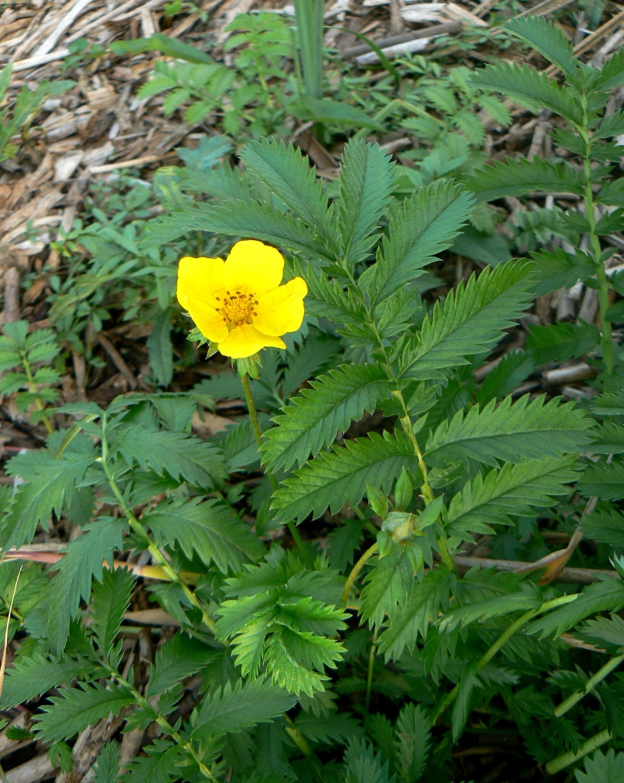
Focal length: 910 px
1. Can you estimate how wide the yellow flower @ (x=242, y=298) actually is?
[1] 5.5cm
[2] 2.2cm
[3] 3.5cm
[2]
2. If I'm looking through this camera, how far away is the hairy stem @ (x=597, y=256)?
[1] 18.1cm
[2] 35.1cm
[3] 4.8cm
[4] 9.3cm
[1]
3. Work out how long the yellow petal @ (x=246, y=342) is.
1.1cm
